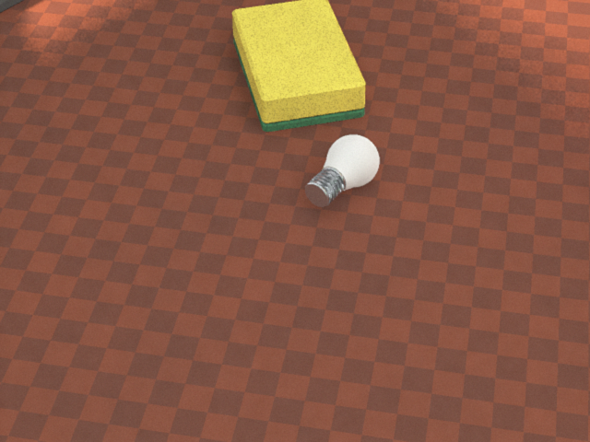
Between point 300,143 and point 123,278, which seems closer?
point 123,278

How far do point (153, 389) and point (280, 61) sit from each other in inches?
9.47

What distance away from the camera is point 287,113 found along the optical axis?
0.69 m

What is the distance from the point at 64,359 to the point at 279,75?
0.23 m

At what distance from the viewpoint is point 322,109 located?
69.3 centimetres

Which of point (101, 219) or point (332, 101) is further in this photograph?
point (332, 101)

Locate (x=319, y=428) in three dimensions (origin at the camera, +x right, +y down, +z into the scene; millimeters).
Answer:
(11, 98, 539)

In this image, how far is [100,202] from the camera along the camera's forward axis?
2.145ft

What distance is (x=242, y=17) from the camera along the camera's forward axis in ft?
2.42

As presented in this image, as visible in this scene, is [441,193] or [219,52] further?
[219,52]

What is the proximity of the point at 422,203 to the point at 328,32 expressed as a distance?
5.64 inches

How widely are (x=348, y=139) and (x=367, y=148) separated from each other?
0.01m

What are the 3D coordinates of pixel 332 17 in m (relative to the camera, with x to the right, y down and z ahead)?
(0.024, -0.131, 0.738)

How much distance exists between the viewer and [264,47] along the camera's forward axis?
2.346 feet

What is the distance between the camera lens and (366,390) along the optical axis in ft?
1.82

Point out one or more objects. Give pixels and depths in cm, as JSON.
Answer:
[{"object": "bulb", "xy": [344, 169], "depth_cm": 63.7}]

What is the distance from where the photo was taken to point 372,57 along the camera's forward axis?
0.75m

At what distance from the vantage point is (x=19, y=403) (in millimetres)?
552
